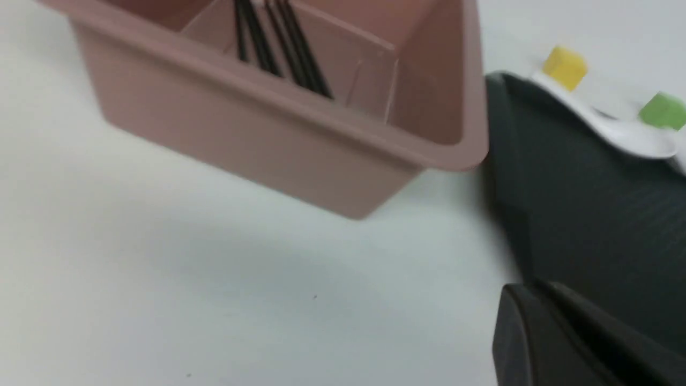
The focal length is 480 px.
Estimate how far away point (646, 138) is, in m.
0.489
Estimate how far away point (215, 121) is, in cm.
23.4
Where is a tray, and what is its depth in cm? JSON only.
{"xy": [589, 214], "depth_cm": 38.9}
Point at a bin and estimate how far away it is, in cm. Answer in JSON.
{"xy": [268, 128], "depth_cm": 22.8}
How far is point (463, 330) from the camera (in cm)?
27.3
